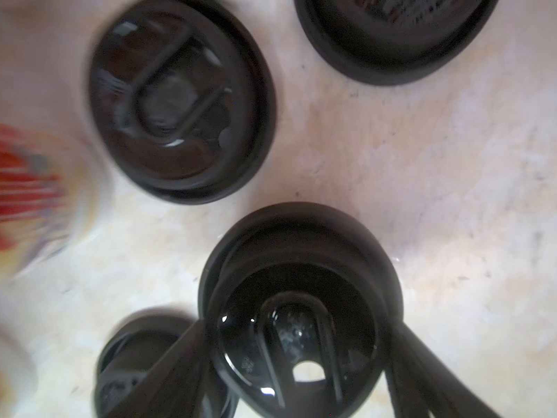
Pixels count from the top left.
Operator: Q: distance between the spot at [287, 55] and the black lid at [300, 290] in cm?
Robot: 10 centimeters.
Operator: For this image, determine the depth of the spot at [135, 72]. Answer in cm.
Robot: 11 centimeters.
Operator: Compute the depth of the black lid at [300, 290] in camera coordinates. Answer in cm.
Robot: 9 centimeters.
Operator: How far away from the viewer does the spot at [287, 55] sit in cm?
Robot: 11 centimeters.
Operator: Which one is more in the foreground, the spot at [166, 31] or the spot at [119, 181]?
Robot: The spot at [166, 31].
